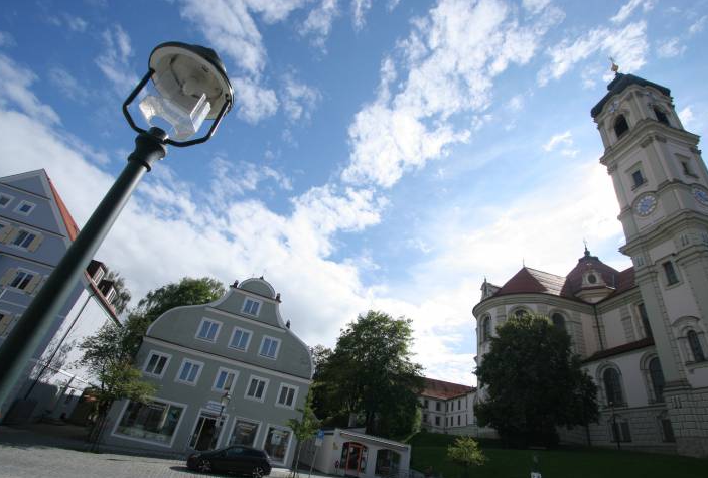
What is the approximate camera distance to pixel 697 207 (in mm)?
29705

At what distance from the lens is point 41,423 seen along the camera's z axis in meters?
28.1

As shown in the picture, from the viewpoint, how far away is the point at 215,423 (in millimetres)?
25334

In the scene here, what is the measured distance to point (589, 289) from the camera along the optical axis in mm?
43383

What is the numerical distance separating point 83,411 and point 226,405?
19.4 metres

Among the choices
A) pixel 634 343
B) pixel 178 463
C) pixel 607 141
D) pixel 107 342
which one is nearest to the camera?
pixel 178 463

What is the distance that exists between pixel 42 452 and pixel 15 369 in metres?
19.0

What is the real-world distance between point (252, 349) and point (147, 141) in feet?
88.7

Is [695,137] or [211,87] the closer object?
[211,87]

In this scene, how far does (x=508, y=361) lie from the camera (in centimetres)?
2991

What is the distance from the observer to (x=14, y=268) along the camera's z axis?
1062 inches

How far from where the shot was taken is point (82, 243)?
2780 millimetres

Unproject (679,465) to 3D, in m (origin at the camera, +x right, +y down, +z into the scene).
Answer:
(17.17, 11.95, 19.97)

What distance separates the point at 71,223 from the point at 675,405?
46384 mm

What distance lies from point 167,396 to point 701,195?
4280 cm

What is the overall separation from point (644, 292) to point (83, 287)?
142ft

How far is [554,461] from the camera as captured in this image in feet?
77.2

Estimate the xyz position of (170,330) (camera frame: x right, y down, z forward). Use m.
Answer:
(-12.50, 6.26, 26.46)

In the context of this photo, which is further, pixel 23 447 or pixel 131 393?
pixel 131 393

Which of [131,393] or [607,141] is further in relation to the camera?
[607,141]

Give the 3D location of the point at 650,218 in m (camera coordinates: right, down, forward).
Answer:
(24.85, -1.68, 31.65)

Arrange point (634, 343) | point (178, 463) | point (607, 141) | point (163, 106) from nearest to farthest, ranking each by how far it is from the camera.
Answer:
point (163, 106)
point (178, 463)
point (634, 343)
point (607, 141)

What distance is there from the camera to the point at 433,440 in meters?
38.0
